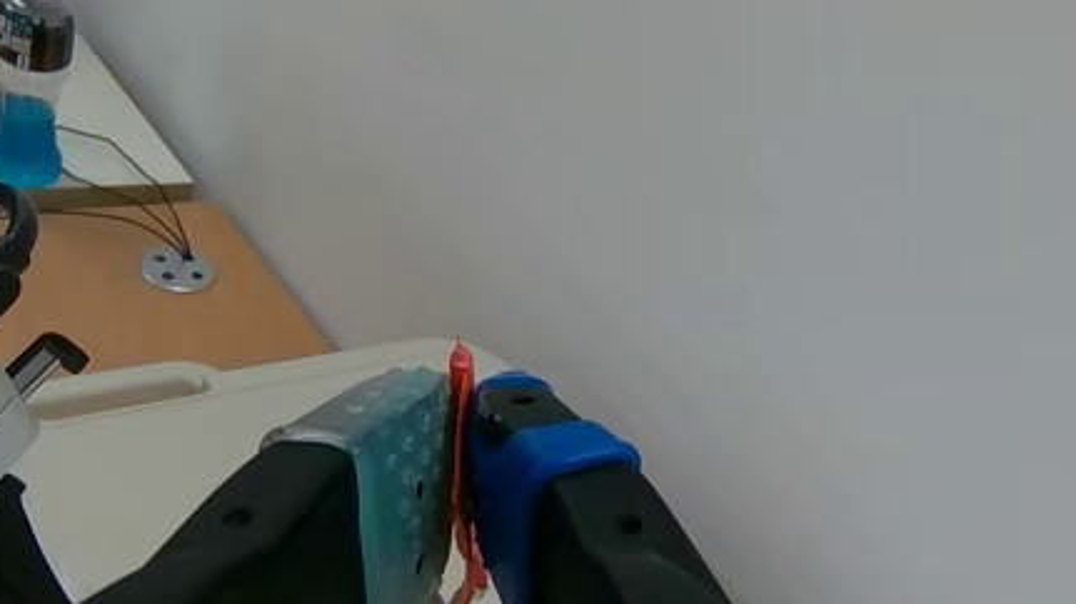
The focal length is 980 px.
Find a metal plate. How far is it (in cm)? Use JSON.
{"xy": [183, 275], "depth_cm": 101.2}
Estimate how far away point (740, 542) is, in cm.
70.7
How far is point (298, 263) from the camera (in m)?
1.041
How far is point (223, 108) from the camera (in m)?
1.081
